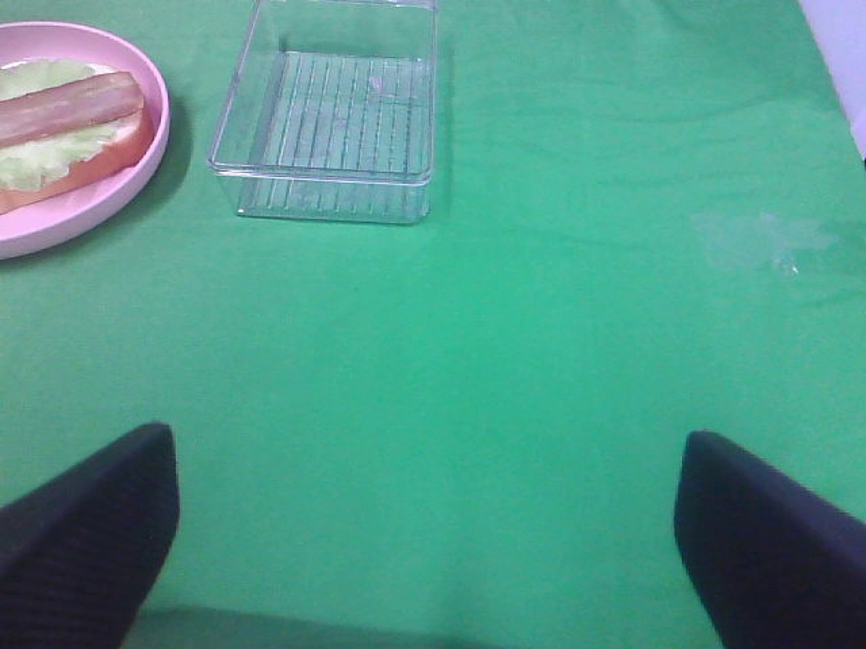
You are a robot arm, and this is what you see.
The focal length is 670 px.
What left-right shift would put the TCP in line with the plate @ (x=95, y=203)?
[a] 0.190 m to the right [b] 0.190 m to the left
b
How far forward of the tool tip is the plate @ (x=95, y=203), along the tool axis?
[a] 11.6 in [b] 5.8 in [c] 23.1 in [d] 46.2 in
a
